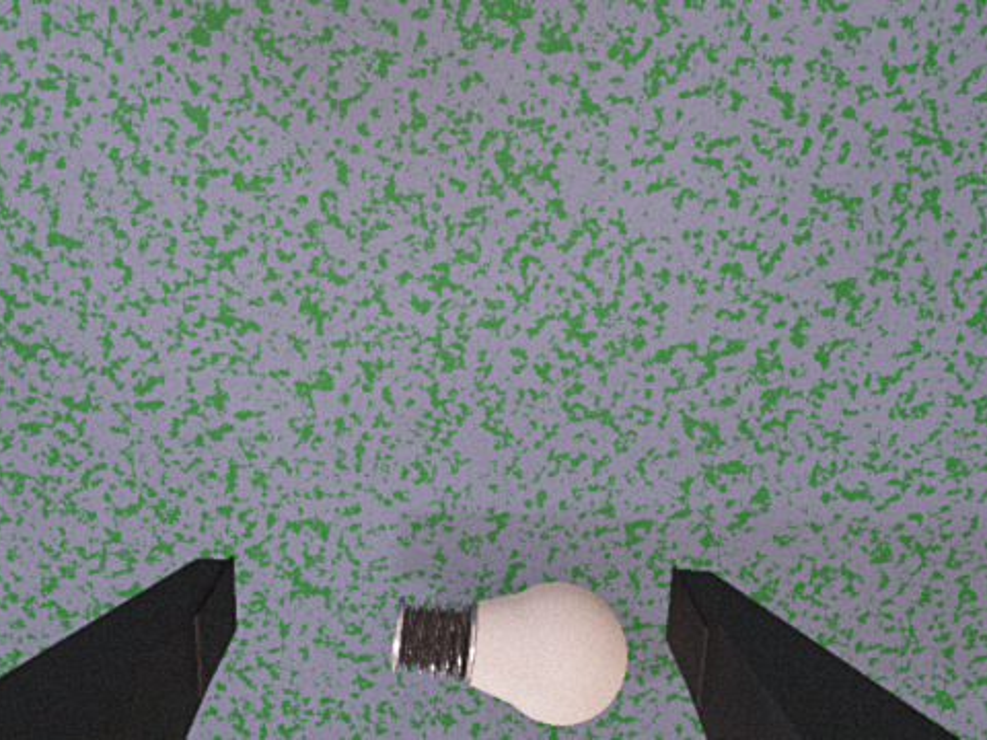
<question>In the wrist view, how should the gripper be shifted to sit in line with point (225, 451), in centimetres? Roughly is fine.</question>
<answer>4 cm to the left, 2 cm up.</answer>
<question>Before approaching point (212, 449), how far must I move horizontally and vertically to be lined up, in centimetres? Roughly is fine.</question>
<answer>4 cm to the left, 2 cm up.</answer>
<question>Under 4 cm from my fingertips to the bulb? (yes/no)</question>
<answer>Yes.</answer>
